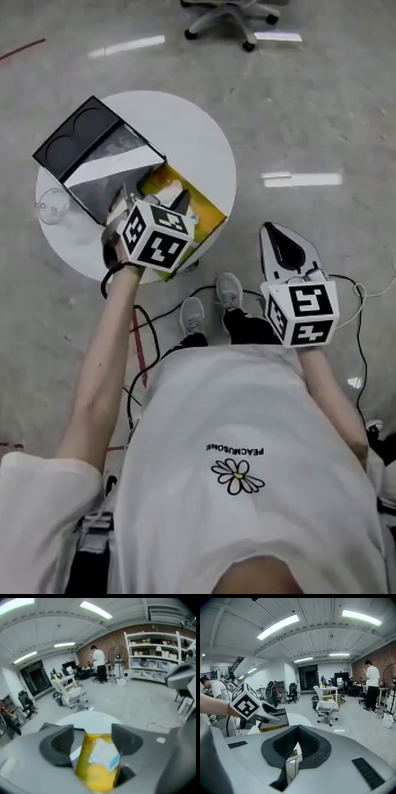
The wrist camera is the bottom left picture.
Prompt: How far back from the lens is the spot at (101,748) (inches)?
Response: Roughly 6.7 in.

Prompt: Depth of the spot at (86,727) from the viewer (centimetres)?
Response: Roughly 27.3 cm.

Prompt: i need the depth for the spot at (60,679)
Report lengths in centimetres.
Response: Roughly 175.5 cm.

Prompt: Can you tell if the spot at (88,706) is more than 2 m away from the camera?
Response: No.

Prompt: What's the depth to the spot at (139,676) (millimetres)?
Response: Roughly 1979 mm.

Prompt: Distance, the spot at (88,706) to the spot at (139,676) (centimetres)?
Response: Roughly 220.4 cm.

